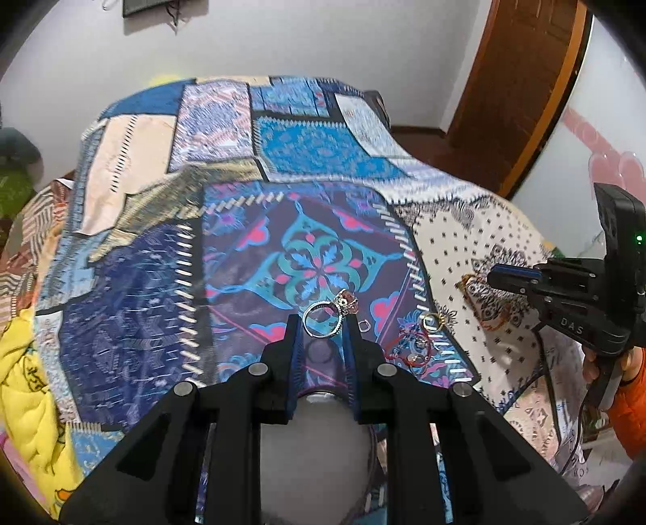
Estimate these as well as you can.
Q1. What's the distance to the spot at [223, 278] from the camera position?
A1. 18.4 centimeters

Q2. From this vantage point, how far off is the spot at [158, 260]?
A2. 17.8 centimeters

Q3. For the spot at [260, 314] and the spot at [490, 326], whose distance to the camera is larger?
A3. the spot at [490, 326]

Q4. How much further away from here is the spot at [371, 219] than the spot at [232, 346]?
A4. 8.7 centimeters

